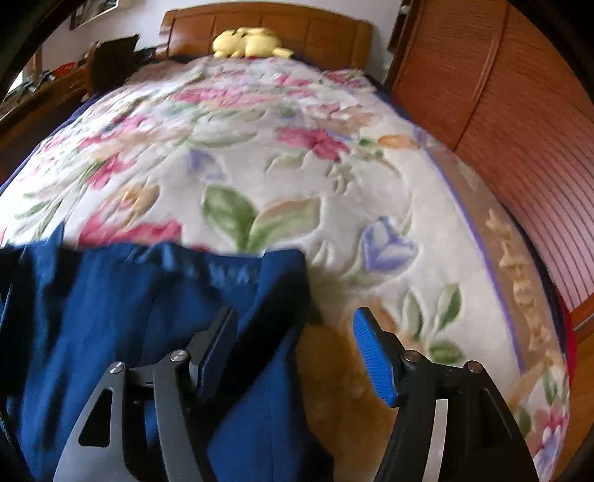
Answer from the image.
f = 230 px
<question>What's the camera depth reading for the spot at (157, 331) in inches? Leave out the unit.</question>
<answer>5.9</answer>
<question>How far away from the viewer does the spot at (115, 223) sit in inches? Leave out the unit.</question>
<answer>9.0</answer>
<question>What is the Euclidean distance between the spot at (175, 205) and the spot at (280, 53) in inches? Leave out the unit.</question>
<answer>53.2</answer>
<question>Give me the depth of the spot at (175, 205). I need it in inches. Leave out the unit.</question>
<answer>10.6</answer>
<question>Distance, the spot at (134, 191) to the spot at (157, 331) in inches? Leave out the unit.</question>
<answer>8.8</answer>
<question>depth of the spot at (280, 53)
I need it in inches. Leave out the unit.</question>
<answer>40.8</answer>
